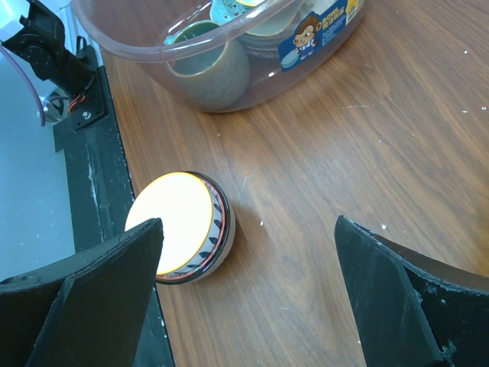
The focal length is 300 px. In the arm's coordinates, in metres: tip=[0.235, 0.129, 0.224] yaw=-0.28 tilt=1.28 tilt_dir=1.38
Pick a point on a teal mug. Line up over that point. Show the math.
Teal mug: at (212, 76)
Where the gripper would land: (306, 272)
Offset right in the picture ≈ -0.084 m
Offset up in the picture ≈ 0.223 m
Picture right, in the arm's axes = (cos(yaw), sin(yaw)) = (cos(-0.28), sin(-0.28)) = (0.961, -0.276)
Picture up, in the arm's axes = (-sin(yaw), cos(yaw)) = (0.276, 0.961)
Move = offset right * picture right + offset up * picture up = -0.084 * (0.961, -0.276) + 0.223 * (0.276, 0.961) = (-0.019, 0.237) m
Goal = tip + move = (0.235, 0.129) + (-0.019, 0.237) = (0.216, 0.366) m
Length of the move = sqrt((-0.019)^2 + 0.237^2) = 0.238 m
Lined up to begin with (within 0.02 m)? 0.238 >= 0.02, so no
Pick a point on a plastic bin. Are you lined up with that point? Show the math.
Plastic bin: at (225, 55)
Where the gripper would land: (306, 272)
Offset right in the picture ≈ -0.055 m
Offset up in the picture ≈ 0.218 m
Picture right, in the arm's axes = (cos(yaw), sin(yaw)) = (cos(-0.28), sin(-0.28)) = (0.961, -0.276)
Picture up, in the arm's axes = (-sin(yaw), cos(yaw)) = (0.276, 0.961)
Move = offset right * picture right + offset up * picture up = -0.055 * (0.961, -0.276) + 0.218 * (0.276, 0.961) = (0.007, 0.225) m
Goal = tip + move = (0.235, 0.129) + (0.007, 0.225) = (0.242, 0.354) m
Length of the move = sqrt(0.007^2 + 0.225^2) = 0.225 m
Lined up (within 0.02 m)? 0.225 >= 0.02, so no
